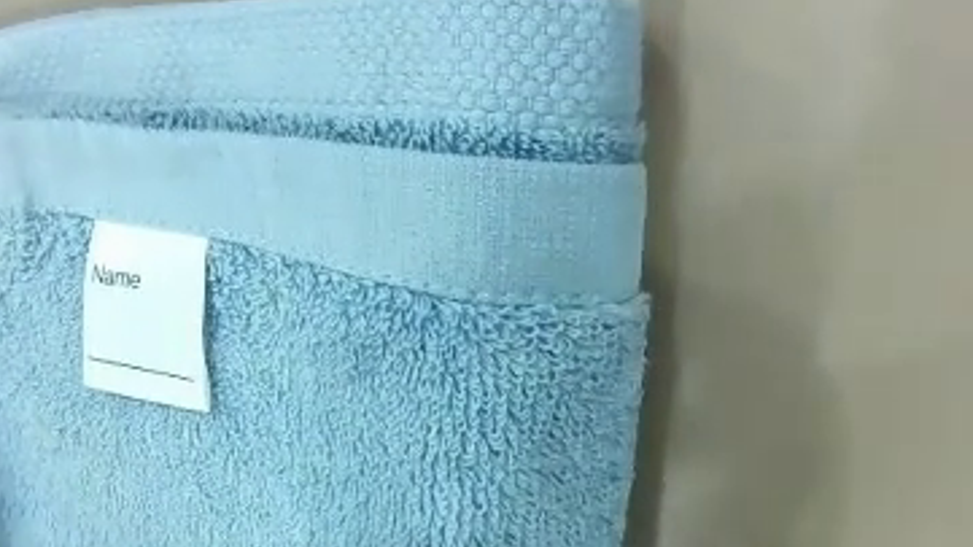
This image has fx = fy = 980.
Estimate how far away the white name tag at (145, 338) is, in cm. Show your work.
Actual size ≈ 3.1 cm
Edges: (145, 230), (145, 400)
Size in the image = 400 - 230 = 170 px
Distance = focal length · actual size / size in the image = 980 · 3.1 / 170 = 17.9 cm
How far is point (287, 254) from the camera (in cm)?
15.1
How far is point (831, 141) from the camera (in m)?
0.13
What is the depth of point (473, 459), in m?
0.14
